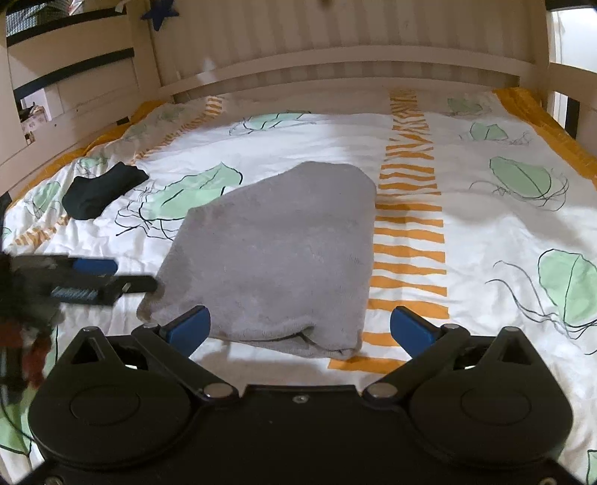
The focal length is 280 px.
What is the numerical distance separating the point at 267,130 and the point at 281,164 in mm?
249

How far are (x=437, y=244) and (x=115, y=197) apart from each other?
713 millimetres

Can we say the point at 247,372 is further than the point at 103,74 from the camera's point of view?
No

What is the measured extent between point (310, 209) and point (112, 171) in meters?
0.70

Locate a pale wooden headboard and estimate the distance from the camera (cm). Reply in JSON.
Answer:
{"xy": [336, 63], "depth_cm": 97.0}

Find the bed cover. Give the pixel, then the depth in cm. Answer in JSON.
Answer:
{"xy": [485, 231], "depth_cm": 28.6}

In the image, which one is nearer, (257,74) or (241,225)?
(241,225)

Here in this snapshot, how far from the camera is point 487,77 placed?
2.492 feet

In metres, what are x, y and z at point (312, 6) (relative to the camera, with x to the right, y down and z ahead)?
(0.046, -0.984, 0.828)

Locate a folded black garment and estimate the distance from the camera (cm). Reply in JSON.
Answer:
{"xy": [101, 190], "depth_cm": 57.6}

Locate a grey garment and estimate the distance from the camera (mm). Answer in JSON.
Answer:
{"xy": [284, 254], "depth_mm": 254}

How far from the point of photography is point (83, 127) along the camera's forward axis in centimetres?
88.5

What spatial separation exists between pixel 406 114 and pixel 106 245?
0.82 meters

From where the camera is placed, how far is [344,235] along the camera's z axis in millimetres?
253

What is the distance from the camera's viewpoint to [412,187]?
1.311 ft

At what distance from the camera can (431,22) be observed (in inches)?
28.38

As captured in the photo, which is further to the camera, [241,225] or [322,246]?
[241,225]

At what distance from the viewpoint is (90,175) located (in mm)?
724

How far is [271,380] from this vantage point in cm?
19.3

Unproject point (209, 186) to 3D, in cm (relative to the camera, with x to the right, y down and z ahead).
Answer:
(-19.1, -12.1, 54.8)

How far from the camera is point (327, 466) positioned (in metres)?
0.04
